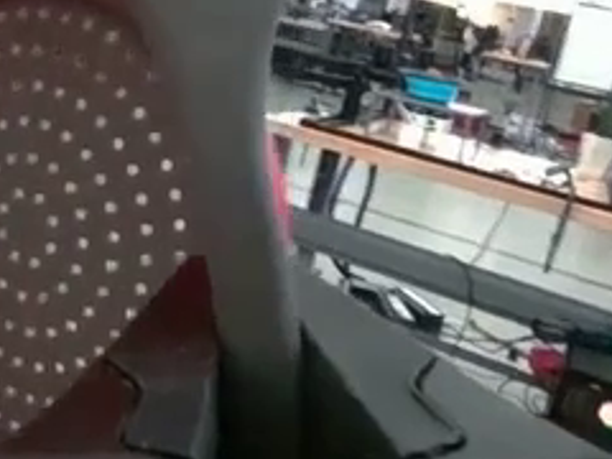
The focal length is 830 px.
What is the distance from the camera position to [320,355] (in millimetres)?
79

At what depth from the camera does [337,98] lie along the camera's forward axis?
3063 mm

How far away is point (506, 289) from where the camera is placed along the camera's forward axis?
267.7cm

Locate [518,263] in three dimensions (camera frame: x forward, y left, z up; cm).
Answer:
(293.1, -68.5, -10.4)

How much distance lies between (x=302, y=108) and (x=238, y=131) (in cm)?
310.3

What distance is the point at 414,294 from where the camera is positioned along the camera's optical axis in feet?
9.882

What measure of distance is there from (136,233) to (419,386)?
0.293 feet

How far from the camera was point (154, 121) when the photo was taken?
0.478 feet

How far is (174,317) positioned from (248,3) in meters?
0.032

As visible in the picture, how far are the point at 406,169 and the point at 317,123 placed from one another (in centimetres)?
40.0

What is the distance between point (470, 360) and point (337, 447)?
9.300ft

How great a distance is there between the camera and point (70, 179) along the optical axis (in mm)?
155

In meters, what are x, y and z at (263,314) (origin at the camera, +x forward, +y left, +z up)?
(0.080, 0.004, -0.008)

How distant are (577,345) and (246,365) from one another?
2563mm

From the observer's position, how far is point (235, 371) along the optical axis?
0.267ft

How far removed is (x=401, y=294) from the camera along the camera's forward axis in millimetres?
3045

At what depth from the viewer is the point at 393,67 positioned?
2.954m

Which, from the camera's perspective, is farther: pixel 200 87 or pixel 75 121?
pixel 75 121

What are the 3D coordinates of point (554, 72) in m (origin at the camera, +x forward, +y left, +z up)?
(3.451, -0.965, 0.633)
